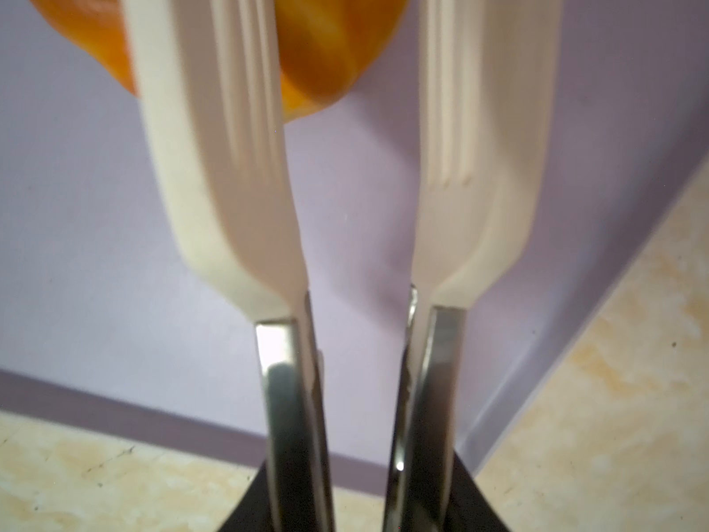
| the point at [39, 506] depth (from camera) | 17.1 cm. |
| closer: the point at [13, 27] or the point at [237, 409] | The point at [13, 27]. |
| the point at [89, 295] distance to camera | 12.0 cm. |
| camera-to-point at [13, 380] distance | 13.3 cm. |
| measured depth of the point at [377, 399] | 14.9 cm. |
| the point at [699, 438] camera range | 17.9 cm. |
